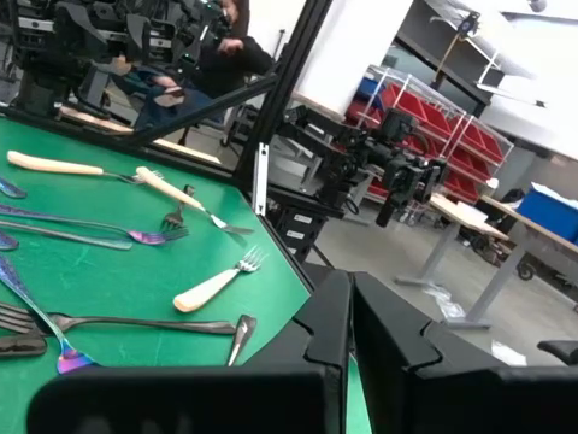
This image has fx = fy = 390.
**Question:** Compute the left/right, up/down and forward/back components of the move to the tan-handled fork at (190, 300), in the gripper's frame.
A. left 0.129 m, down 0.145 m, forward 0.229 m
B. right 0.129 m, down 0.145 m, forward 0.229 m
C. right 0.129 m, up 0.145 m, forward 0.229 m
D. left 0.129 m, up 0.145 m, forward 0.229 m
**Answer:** A

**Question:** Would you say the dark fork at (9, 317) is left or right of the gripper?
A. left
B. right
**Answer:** A

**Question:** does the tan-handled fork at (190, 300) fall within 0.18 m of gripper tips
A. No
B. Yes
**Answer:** A

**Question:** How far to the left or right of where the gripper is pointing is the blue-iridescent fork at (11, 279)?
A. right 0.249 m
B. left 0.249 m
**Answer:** B

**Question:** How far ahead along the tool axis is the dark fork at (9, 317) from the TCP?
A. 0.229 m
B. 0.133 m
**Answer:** B

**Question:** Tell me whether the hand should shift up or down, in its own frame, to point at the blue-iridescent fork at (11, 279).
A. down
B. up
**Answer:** A

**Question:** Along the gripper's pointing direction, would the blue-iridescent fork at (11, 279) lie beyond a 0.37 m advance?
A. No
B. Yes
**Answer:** A

